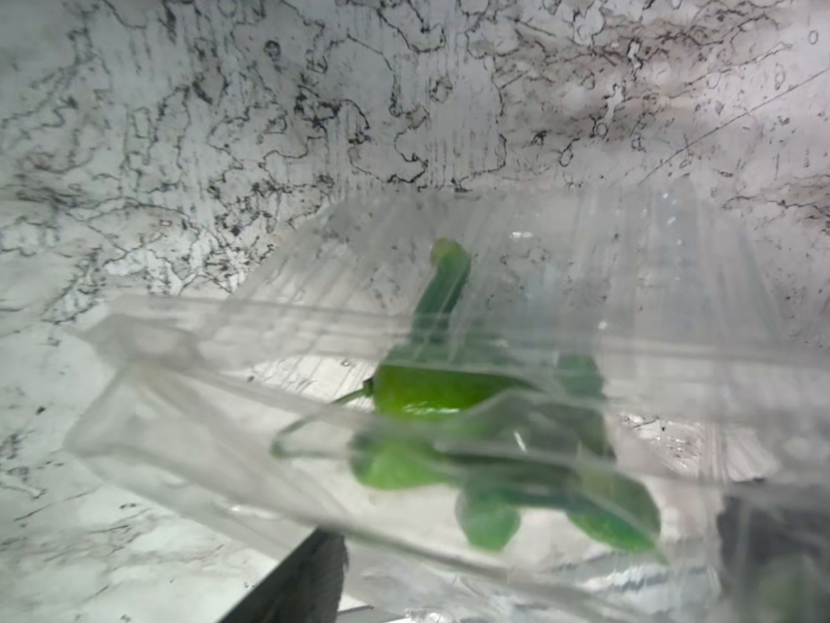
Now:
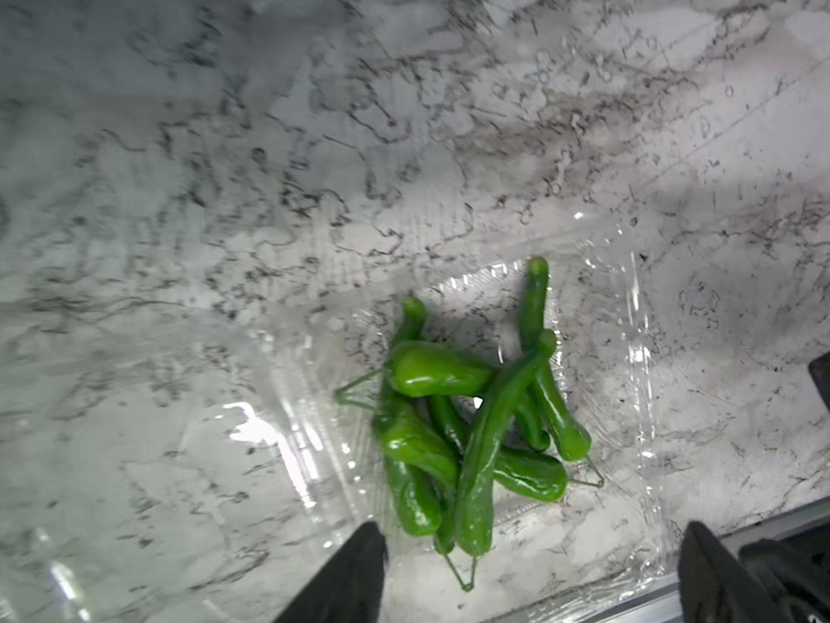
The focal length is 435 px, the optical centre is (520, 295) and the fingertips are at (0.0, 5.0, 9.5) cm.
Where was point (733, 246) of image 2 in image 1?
[790, 219]
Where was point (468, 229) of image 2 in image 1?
[500, 165]
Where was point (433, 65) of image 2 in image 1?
out of view
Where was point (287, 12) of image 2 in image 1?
out of view
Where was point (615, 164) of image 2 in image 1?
[672, 108]
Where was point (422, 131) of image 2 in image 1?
[458, 43]
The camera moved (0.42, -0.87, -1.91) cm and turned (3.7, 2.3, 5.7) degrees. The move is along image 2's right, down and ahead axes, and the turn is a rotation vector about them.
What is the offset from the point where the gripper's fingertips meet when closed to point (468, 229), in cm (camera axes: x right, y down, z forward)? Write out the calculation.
In image 1: (500, 165)
Lens distortion: small, but non-square pixels can throw off triangulation
Depth by eye ≈ 19.9 cm
Right of the camera ≈ -2.4 cm
Down from the camera ≈ -2.8 cm
From the fingertips = (right, down, depth) − fingertips = (-2.4, -2.8, 19.9) − (0.0, 5.0, 9.5) = (-2.4, -7.8, 10.4) cm
Between the fingers? no
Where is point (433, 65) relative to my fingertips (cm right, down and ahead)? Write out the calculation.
In image 1: out of view, so can't triangulate
Depth by eye ≈ 17.9 cm
Right of the camera ≈ -3.6 cm
Down from the camera ≈ -8.9 cm
From the fingertips = (right, down, depth) − fingertips = (-3.6, -8.9, 17.9) − (0.0, 5.0, 9.5) = (-3.6, -13.9, 8.4) cm
Between the fingers? no
